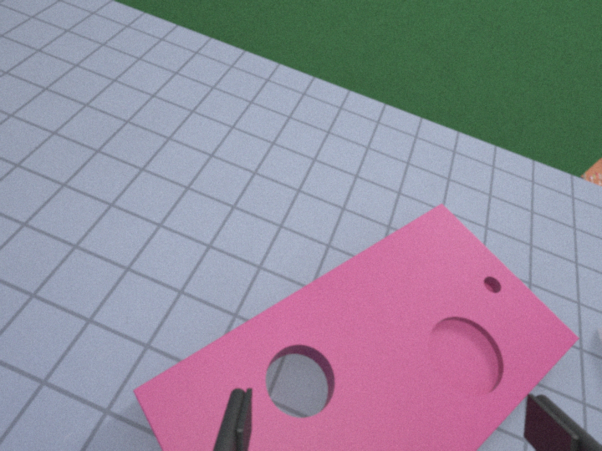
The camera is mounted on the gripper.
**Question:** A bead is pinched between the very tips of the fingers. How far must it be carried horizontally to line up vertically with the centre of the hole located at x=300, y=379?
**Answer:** Around 1.1 inches

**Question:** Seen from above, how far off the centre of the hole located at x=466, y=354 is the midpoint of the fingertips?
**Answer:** Around 2.5 inches

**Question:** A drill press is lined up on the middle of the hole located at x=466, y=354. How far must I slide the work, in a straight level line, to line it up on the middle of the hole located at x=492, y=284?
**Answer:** Around 1.7 inches

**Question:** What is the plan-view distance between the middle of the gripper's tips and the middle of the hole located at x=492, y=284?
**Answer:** Around 4.1 inches

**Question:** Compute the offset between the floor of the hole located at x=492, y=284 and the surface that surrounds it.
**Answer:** Around 0.3 inches

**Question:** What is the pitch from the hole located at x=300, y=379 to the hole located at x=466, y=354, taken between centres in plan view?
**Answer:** Around 3.1 inches

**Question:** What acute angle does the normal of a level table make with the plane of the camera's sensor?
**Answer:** Around 55°

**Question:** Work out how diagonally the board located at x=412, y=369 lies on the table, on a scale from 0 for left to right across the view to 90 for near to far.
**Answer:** Around 36°

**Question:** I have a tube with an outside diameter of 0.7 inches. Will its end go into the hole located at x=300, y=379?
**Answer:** Yes

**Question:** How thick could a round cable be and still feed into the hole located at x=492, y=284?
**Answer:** Around 0.4 inches

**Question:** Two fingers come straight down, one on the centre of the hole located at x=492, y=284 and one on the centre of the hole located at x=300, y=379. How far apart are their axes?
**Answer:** Around 4.5 inches

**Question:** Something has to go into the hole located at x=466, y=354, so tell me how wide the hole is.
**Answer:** Around 1.4 inches

